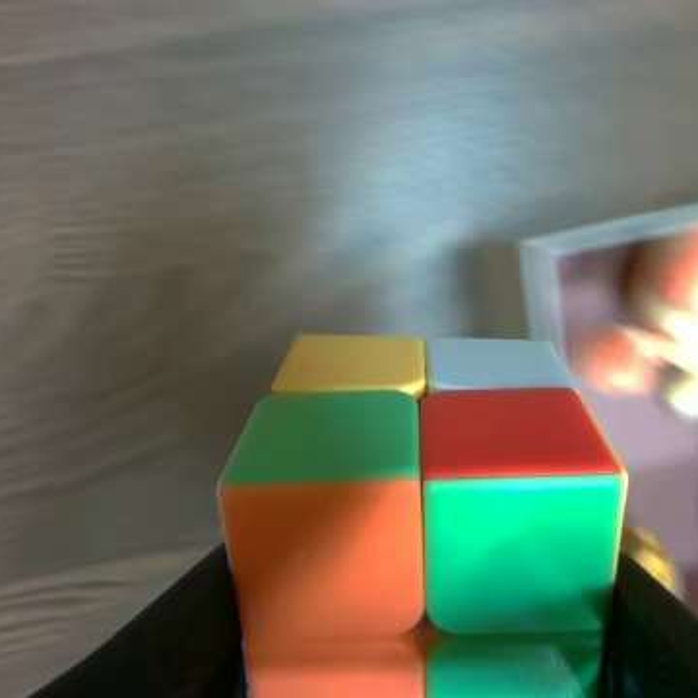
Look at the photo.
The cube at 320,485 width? 23 mm.
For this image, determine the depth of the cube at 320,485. 73 mm.
